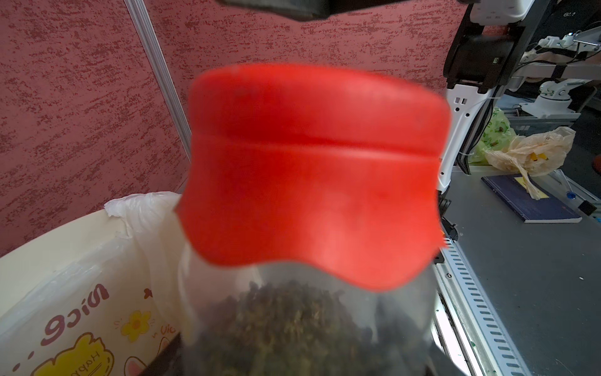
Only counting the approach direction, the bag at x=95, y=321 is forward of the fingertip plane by 8.8 cm.
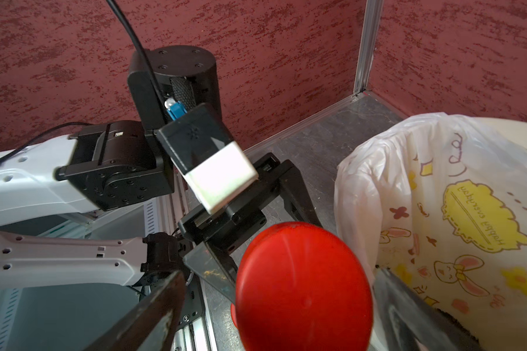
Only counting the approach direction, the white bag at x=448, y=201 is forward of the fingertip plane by 16.1 cm.
